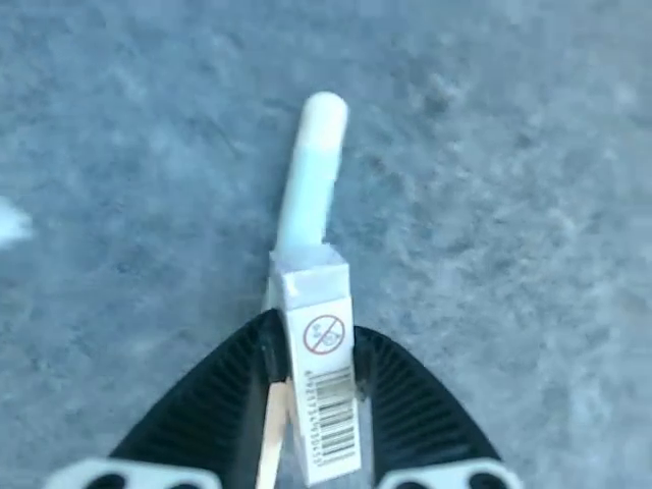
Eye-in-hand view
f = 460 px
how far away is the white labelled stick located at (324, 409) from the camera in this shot 11 centimeters
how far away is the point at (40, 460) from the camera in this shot 14 centimeters
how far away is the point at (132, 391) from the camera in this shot 13 centimeters
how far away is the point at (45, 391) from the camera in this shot 13 centimeters
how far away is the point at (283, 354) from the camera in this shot 11 centimeters
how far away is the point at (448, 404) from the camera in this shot 9 centimeters
